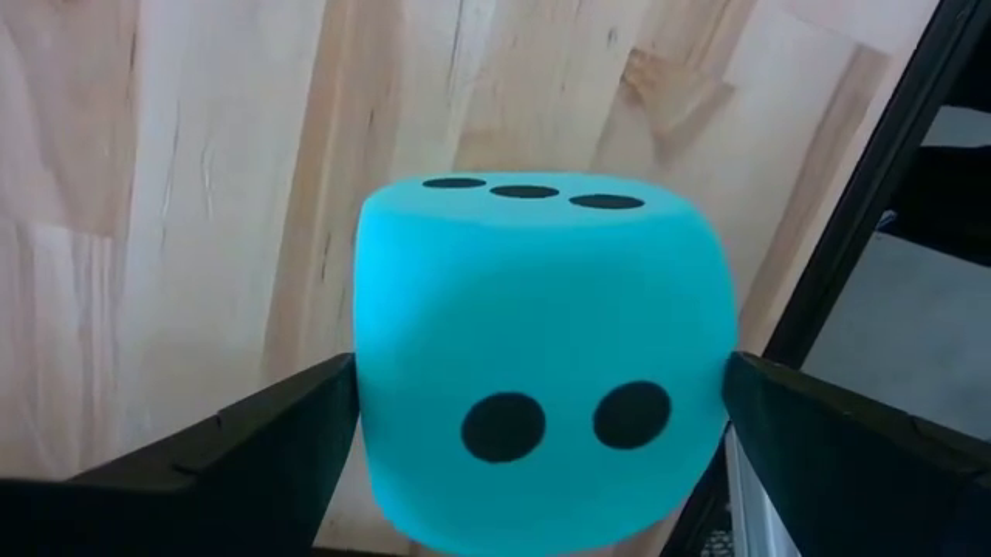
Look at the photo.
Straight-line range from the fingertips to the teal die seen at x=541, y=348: 1.5 cm.
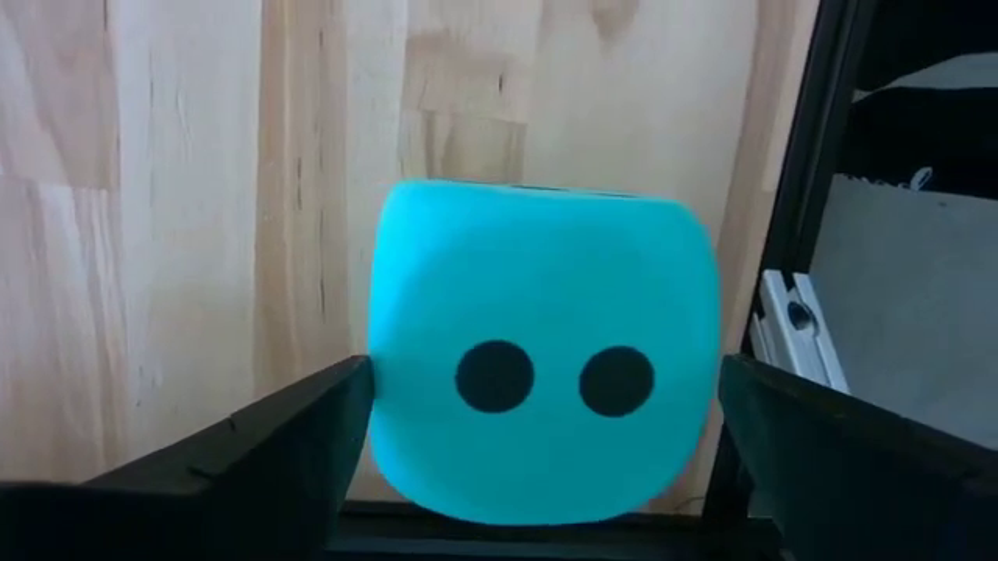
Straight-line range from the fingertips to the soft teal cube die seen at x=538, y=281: 2.2 cm.
